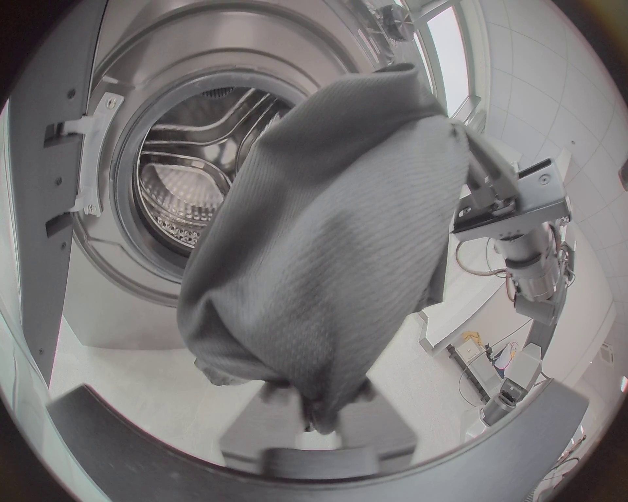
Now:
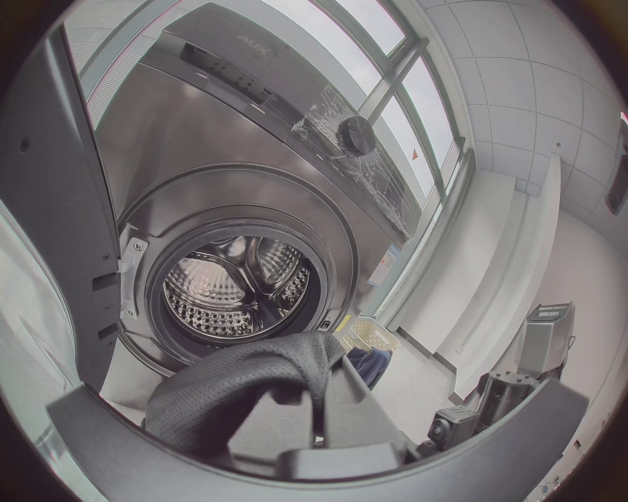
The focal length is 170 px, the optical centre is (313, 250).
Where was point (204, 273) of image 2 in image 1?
[188, 189]
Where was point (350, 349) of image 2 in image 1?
hidden
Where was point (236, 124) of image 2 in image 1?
out of view
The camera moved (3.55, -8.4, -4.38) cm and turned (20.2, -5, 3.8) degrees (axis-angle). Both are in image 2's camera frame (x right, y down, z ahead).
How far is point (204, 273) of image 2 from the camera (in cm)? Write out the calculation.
Same point in image 1: (188, 189)
Lens distortion: too large to triangulate
Depth by eye ≈ 48.3 cm
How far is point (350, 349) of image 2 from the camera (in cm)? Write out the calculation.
Same point in image 1: hidden, so can't triangulate
Depth by eye ≈ 66.8 cm
